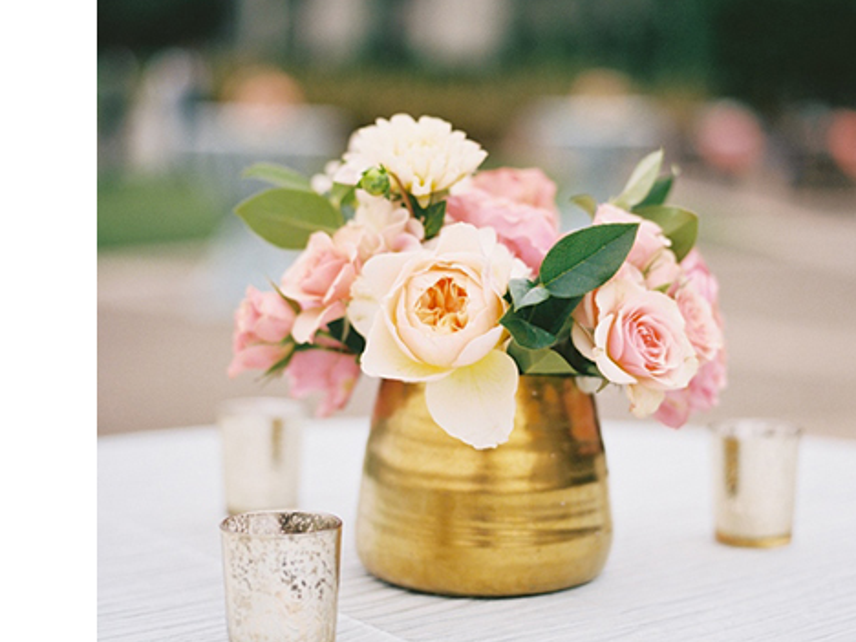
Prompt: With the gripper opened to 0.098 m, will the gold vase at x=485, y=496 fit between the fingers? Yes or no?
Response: No

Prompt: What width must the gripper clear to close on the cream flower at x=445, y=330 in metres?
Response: 0.087

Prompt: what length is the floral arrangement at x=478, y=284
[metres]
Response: 0.246

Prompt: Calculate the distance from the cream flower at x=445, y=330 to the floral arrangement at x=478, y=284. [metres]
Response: 0.026

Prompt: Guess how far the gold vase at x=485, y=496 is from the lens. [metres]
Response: 0.855

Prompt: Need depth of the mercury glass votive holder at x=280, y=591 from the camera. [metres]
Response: 0.765

